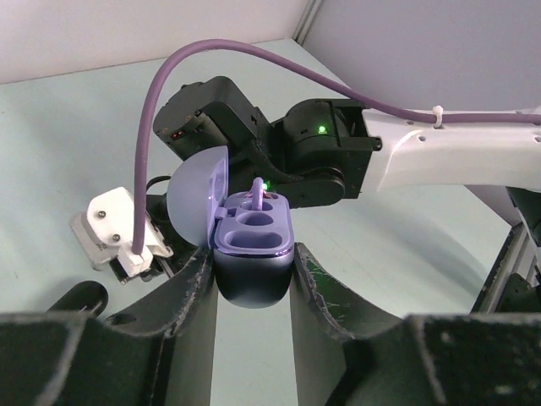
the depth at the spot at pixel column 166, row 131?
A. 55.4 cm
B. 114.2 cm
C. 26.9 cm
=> C
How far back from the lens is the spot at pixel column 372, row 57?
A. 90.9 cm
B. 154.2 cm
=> A
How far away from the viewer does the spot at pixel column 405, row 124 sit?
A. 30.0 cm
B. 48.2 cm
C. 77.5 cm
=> A
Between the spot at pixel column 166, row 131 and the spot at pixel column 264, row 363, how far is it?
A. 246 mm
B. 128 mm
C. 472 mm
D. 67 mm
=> A
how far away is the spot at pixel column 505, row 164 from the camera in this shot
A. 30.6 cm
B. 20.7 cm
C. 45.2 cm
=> A
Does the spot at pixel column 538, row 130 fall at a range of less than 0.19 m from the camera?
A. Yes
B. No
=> B
